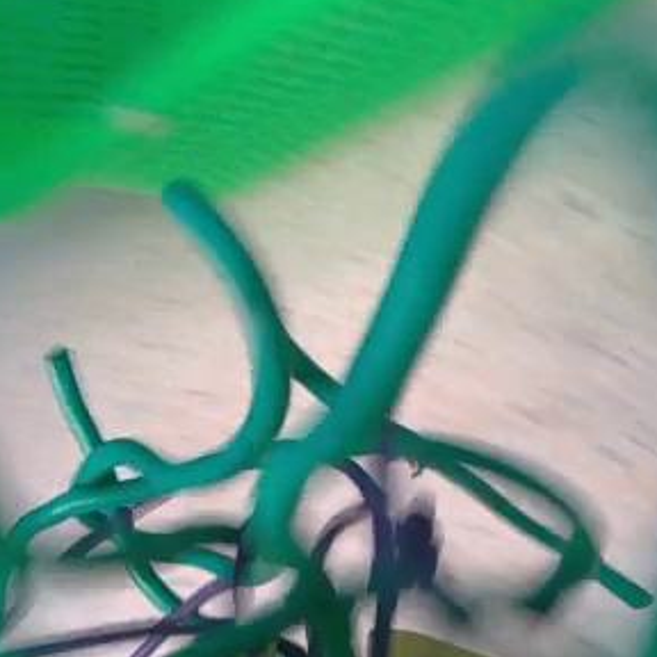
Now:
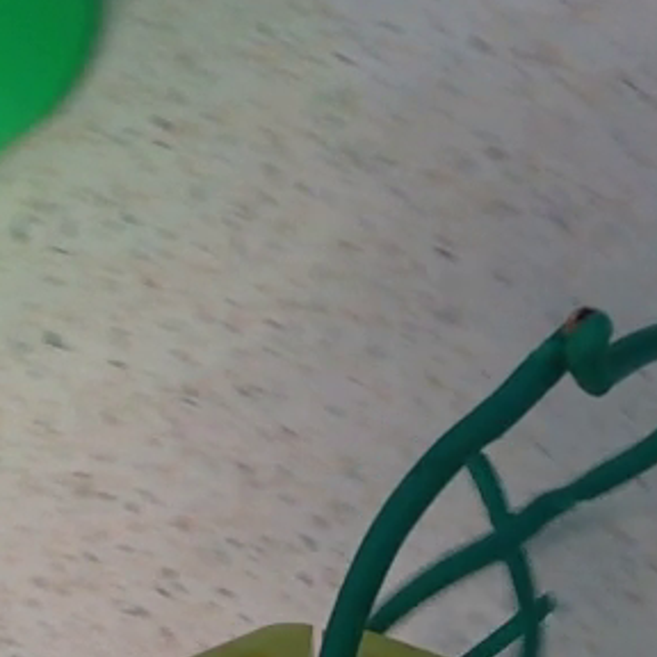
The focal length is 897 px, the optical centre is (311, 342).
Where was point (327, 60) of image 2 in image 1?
out of view
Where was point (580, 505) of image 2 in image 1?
out of view
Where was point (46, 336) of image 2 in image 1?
[566, 197]
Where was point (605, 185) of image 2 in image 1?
out of view
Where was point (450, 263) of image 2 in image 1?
out of view
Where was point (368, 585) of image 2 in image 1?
on the gripper
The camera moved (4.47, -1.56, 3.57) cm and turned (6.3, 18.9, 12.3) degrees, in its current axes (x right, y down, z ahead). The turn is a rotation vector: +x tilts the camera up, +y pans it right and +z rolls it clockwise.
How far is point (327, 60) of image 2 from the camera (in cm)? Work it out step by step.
In image 1: out of view, so can't triangulate
Estimated depth ≈ 19.9 cm
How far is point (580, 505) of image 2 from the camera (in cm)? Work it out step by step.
In image 1: out of view, so can't triangulate
Estimated depth ≈ 16.2 cm
